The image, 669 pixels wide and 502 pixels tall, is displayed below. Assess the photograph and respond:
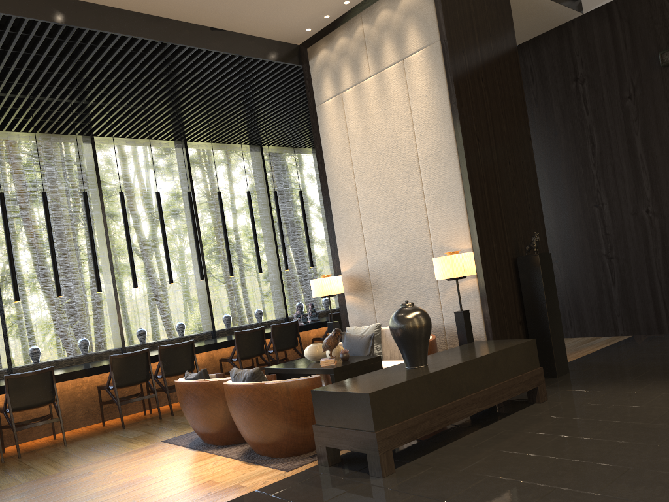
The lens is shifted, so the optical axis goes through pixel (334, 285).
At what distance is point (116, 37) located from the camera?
567 centimetres

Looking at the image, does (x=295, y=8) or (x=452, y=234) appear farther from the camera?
(x=295, y=8)

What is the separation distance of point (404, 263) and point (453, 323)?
0.86m

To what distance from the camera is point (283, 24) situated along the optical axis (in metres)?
6.47

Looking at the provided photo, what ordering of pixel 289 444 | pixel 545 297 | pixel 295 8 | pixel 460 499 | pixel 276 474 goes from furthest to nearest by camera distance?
pixel 295 8 → pixel 545 297 → pixel 289 444 → pixel 276 474 → pixel 460 499

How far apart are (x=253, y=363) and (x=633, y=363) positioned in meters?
4.75

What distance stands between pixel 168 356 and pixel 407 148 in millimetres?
3652

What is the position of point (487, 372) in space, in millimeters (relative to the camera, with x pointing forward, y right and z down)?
(4296, 1138, 651)

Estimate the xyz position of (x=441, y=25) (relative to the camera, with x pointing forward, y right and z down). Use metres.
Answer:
(5.51, 1.02, -2.47)

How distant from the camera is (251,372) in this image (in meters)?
4.20

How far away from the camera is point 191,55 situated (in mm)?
6451

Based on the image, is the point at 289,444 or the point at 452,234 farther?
the point at 452,234

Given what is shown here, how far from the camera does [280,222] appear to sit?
9.11 m

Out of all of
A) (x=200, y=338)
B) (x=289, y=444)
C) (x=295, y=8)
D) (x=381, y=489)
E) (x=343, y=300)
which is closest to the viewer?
(x=381, y=489)

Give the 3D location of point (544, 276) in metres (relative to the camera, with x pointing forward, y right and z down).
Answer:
(5.59, 2.03, -0.09)

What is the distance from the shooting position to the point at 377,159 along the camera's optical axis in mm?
6324

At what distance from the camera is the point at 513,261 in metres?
5.80

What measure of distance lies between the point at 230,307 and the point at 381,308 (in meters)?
3.98

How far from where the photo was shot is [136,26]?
5707 millimetres

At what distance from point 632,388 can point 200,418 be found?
3.56m

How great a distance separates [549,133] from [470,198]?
327cm

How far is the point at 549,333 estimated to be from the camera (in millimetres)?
5575

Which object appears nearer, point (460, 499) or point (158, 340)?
point (460, 499)
